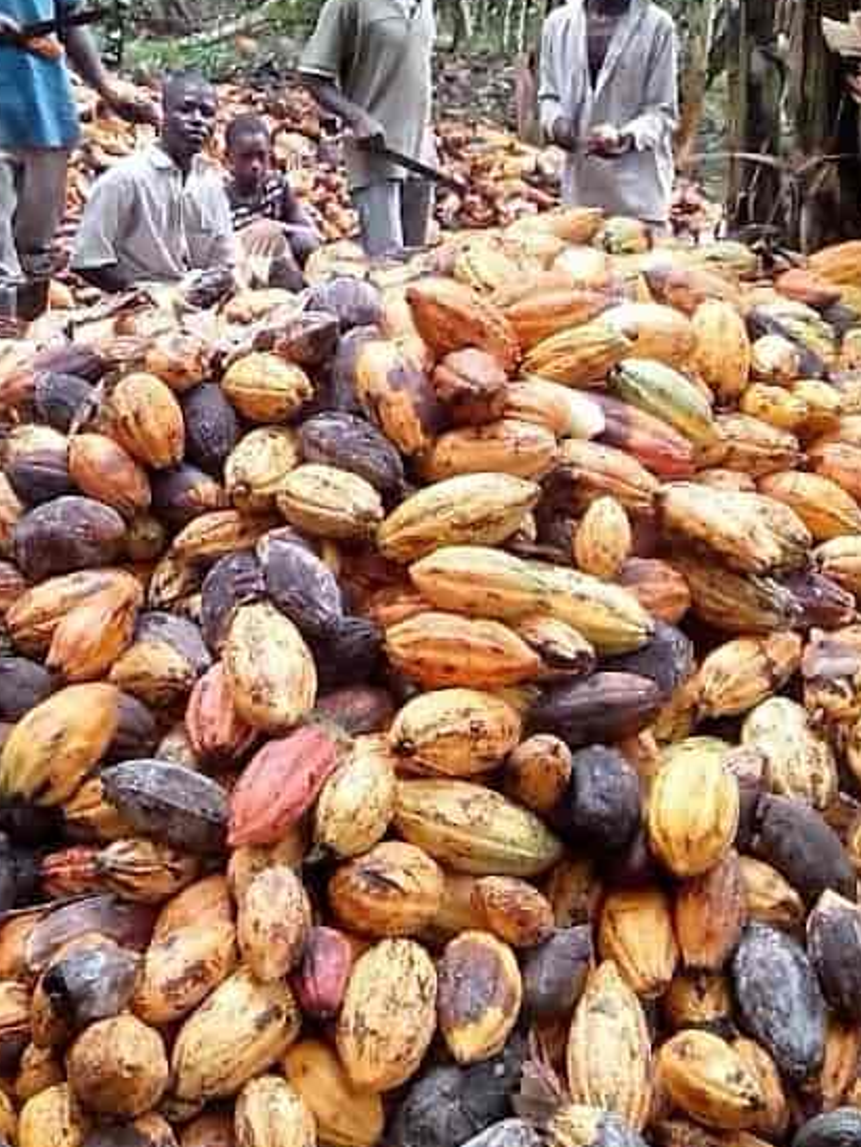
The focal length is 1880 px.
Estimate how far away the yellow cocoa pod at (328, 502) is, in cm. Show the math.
Opposite edges: (274, 485), (381, 521)
Real size ≈ 13.5 cm
Size in pixels = √((381 - 274)² + (521 - 485)²) = 113 px
Depth = focal length · real size / size in pixels = 1880 · 13.5 / 113 = 224.6 cm
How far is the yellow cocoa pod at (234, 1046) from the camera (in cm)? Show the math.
Opposite edges: (287, 985), (174, 1098)
Real size ≈ 15.9 cm
Size in pixels = √((287 - 174)² + (1098 - 985)²) = 160 px
Depth = focal length · real size / size in pixels = 1880 · 15.9 / 160 = 186.8 cm
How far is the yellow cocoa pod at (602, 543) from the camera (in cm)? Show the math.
Opposite edges: (606, 495), (606, 580)
Real size ≈ 10.3 cm
Size in pixels = 580 - 495 = 85 px
Depth = focal length · real size / size in pixels = 1880 · 10.3 / 85 = 227.8 cm
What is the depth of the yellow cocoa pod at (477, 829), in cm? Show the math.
Opposite edges: (393, 815), (562, 848)
Real size ≈ 18.5 cm
Size in pixels = √((562 - 393)² + (848 - 815)²) = 172 px
Depth = focal length · real size / size in pixels = 1880 · 18.5 / 172 = 202.2 cm
